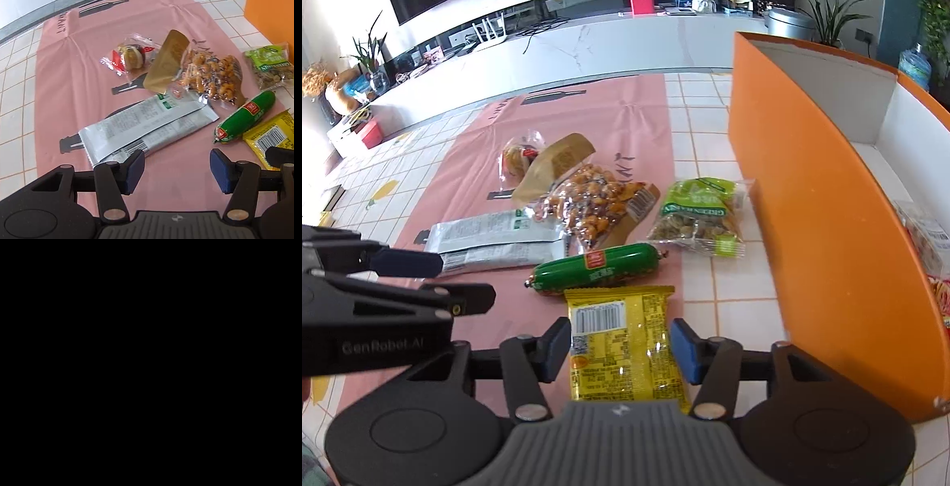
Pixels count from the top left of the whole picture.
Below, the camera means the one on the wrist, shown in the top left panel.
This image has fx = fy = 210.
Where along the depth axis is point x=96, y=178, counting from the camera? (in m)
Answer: ~0.091 metres
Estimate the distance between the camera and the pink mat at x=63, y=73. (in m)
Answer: ~0.278 metres
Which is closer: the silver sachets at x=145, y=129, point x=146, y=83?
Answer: The silver sachets at x=145, y=129
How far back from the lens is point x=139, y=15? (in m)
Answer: ~0.322 metres
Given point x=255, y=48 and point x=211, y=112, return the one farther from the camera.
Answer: Point x=255, y=48
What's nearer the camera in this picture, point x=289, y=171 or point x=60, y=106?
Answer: Point x=289, y=171
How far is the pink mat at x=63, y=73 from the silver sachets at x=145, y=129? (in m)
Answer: ~0.156 metres
